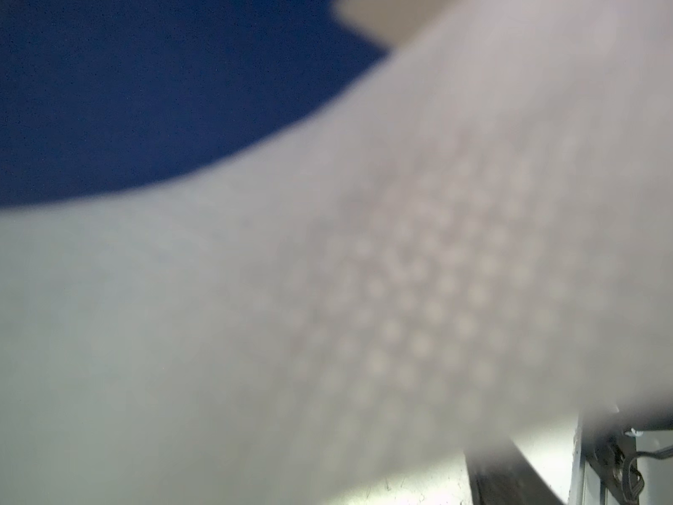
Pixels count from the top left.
Camera-to-pixel (x=231, y=475) range in mm? Return JSON. Answer: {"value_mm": 134}
Camera-to-pixel (x=475, y=434) range in mm? Return JSON. Answer: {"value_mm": 77}
Camera-to-pixel (x=280, y=456) range in mm? Return JSON. Answer: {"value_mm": 76}
Camera-to-pixel (x=307, y=465) range in mm? Return JSON. Answer: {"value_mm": 105}
Camera-to-pixel (x=629, y=440) range in mm? Return JSON. Answer: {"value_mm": 271}
Camera-to-pixel (x=481, y=450) range in mm? Return JSON. Answer: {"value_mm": 72}
Please tell me the depth of pixel (x=571, y=478) as seen from the camera. In mm, please. Return JSON. Answer: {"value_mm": 219}
